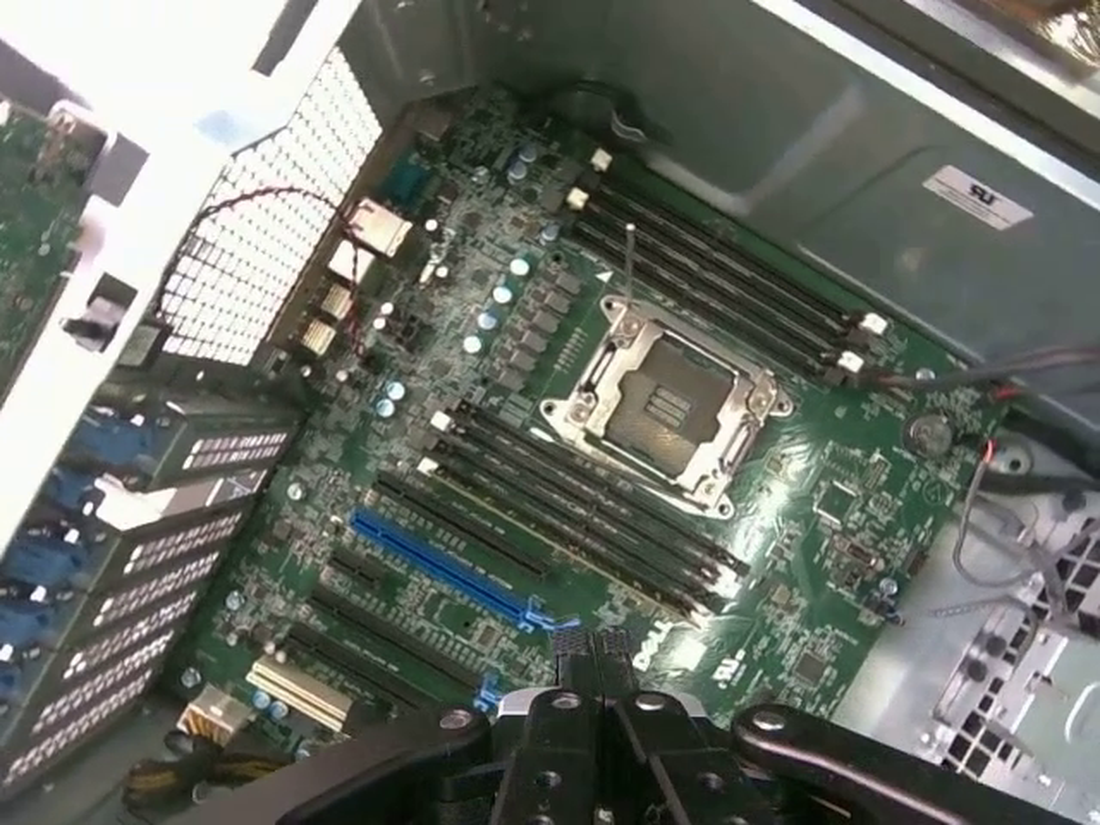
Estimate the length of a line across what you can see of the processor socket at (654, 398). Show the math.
Real span ≈ 8.4 cm
Endpoints: (589, 362), (746, 451)
Apparent span = √((746 − 589)² + (451 − 362)²) = 180 px
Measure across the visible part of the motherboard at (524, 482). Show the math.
Real span ≈ 29.5 cm
Endpoints: (305, 378), (870, 647)
Apparent span = √((870 − 305)² + (647 − 378)²) = 626 px
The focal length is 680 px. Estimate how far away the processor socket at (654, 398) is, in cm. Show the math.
Distance = focal length × real span ÷ apparent span = 680 × 8.4 ÷ 180 = 31.7 cm
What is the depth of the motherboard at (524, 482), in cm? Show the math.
Distance = focal length × real span ÷ apparent span = 680 × 29.5 ÷ 626 = 32.0 cm
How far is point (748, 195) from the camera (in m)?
0.298
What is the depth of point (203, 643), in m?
0.314
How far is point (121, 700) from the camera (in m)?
0.284
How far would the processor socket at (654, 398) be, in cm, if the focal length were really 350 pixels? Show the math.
Distance = focal length × real span ÷ apparent span = 350 × 8.4 ÷ 180 = 16.3 cm
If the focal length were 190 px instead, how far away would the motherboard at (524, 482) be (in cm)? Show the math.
Distance = focal length × real span ÷ apparent span = 190 × 29.5 ÷ 626 = 9.0 cm
